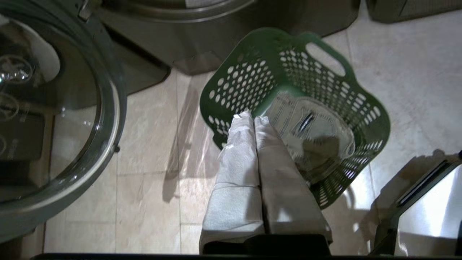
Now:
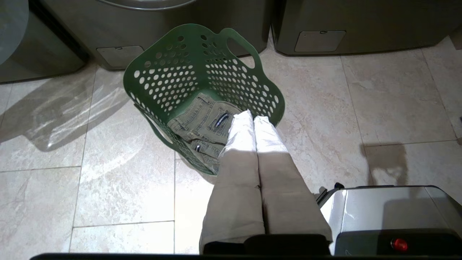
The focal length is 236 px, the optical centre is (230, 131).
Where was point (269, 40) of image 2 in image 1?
[361, 5]
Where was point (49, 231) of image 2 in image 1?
[164, 225]
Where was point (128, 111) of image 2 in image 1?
hidden
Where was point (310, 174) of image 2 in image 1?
hidden
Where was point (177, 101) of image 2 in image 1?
[256, 103]
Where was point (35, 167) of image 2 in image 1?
[146, 171]
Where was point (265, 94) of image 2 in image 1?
[360, 102]
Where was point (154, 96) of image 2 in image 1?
[232, 108]
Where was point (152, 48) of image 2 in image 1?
[224, 66]
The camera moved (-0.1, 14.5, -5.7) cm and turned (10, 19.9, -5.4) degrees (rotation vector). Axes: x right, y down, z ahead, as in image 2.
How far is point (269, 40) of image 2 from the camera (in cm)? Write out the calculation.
Match in image 1: (361, 5)
Lens distortion: small
Without the rotation = (361, 5) rotated by (-10, -19.9, 5.4) degrees = (270, 72)
Shift in y = 72 - 40 = 32 px
Pixels from centre = 72 - 131 = -59 px
Depth = (focal length · move down - pixels from centre · move ahead) / shift = (236 · 14.5 - (-59) · (-5.7)) / 32 = (3422 - 336.3) / 32 = 3085.7 / 32 = 96.4 cm
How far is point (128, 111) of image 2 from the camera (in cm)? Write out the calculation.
Match in image 1: hidden, so can't triangulate
Depth by eye ≈ 88.1 cm
